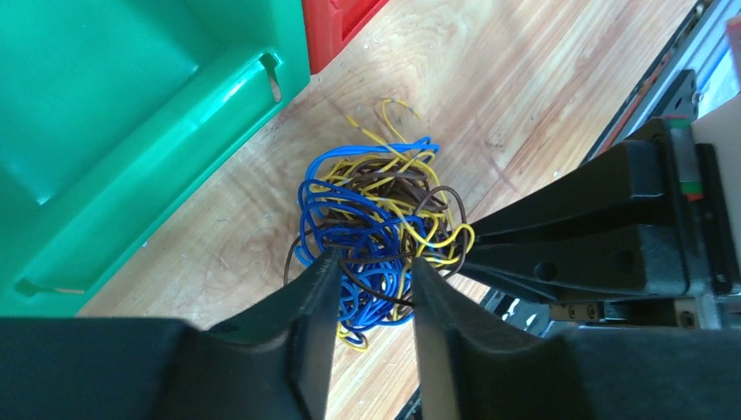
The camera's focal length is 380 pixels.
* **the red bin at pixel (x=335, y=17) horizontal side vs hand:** left
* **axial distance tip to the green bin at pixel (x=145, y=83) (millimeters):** 43
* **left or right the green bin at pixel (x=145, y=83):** left
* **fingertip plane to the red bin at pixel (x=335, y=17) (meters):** 0.051
